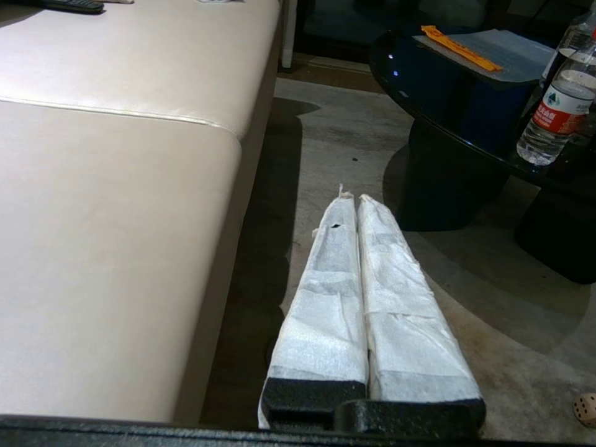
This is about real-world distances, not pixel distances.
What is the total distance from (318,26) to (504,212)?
1.323 m

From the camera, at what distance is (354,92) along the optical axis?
1814mm

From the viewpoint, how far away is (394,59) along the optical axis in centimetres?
93.5

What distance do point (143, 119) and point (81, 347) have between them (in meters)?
0.393

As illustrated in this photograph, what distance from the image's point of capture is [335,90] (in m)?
1.811

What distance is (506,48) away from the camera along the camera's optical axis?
3.717 ft

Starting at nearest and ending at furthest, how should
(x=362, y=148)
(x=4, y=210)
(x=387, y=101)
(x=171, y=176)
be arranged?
(x=4, y=210)
(x=171, y=176)
(x=362, y=148)
(x=387, y=101)

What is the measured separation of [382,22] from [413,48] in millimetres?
1135

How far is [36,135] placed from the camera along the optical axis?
1.781ft

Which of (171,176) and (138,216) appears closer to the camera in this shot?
(138,216)

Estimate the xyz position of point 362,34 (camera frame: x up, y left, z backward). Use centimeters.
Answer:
(96.1, -32.8, -204.6)

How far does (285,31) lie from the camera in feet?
5.941

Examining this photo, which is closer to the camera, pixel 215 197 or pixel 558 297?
pixel 215 197

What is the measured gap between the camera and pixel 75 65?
72.0cm

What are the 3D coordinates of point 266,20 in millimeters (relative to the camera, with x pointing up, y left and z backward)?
(516, 79, -1033)

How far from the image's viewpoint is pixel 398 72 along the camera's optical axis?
2.880 feet

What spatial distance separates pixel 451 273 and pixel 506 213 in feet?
1.264

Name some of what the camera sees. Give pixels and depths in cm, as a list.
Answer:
- sofa (74, 186): 46.8 cm
